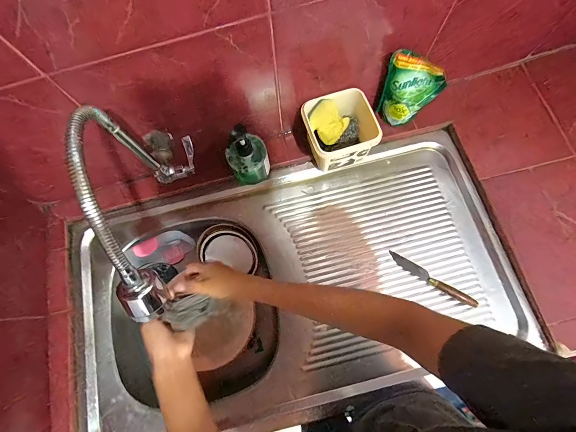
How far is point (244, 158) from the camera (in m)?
0.570
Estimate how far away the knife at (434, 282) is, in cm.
58.6
